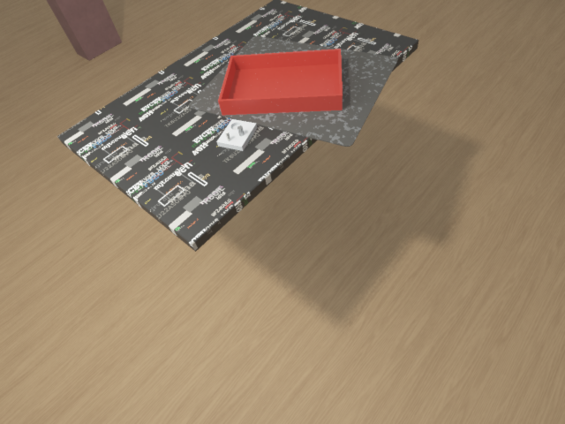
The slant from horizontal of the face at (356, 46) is 1 degree.
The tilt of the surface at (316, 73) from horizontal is 0 degrees.
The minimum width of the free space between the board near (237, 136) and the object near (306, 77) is 2.9 centimeters.
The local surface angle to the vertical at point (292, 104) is 0 degrees.
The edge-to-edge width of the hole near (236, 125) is 2.5 centimeters.
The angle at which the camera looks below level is 52 degrees.
